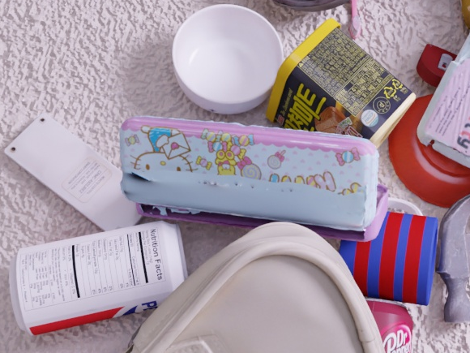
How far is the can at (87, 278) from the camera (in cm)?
61.0
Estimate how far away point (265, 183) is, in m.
0.568
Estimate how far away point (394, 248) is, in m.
0.621
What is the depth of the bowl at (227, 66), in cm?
71.4
